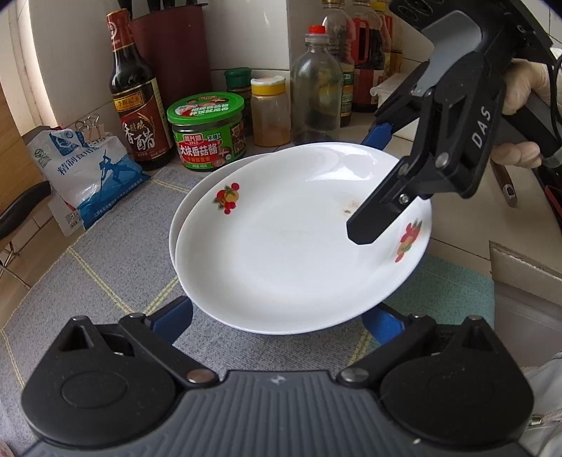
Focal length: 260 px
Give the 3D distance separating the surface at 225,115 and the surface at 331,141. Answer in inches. 5.9 in
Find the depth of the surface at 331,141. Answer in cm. 35.0 cm
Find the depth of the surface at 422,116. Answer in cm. 11.7 cm
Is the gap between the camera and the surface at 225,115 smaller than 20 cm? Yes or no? No
